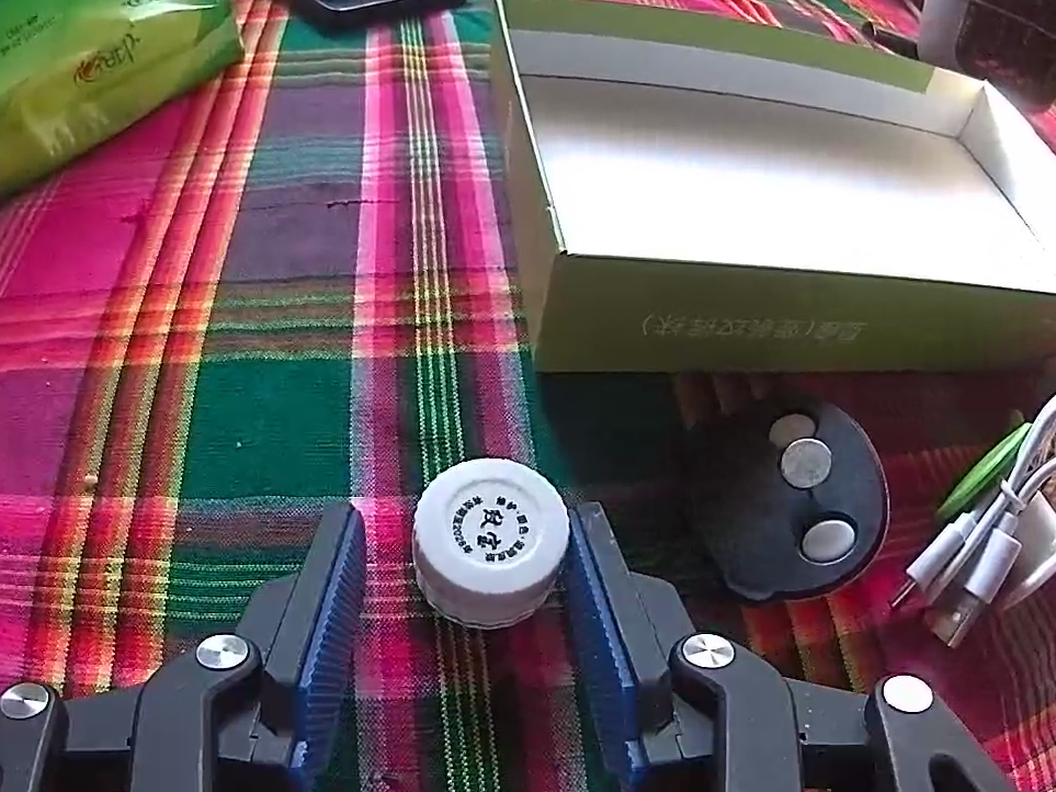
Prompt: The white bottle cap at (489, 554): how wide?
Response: Around 0.026 m

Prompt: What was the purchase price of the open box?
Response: The purchase price of the box cannot be determined from the photo.

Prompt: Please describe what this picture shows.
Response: The picture shows a two-fingered gripper positioned around a white bottle cap on a colourful plaid cloth, with an open green box with a white interior, a dark rounded object, white cables and a green package nearby.

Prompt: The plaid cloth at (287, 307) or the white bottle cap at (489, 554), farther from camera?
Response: The plaid cloth

